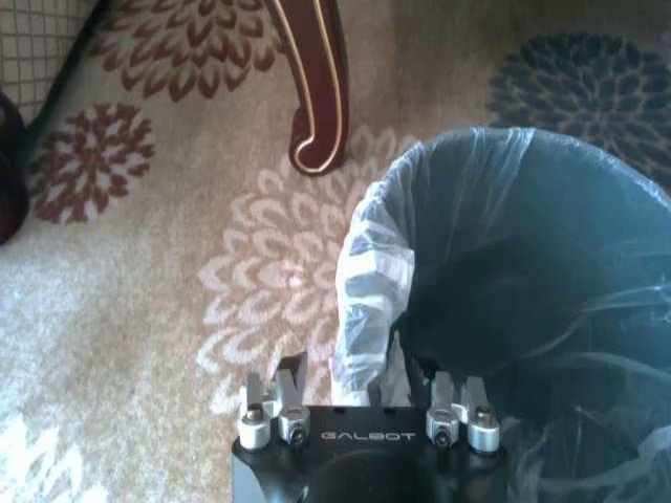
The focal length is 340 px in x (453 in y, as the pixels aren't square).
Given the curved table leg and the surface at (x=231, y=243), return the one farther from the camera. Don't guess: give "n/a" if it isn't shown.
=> the surface at (x=231, y=243)
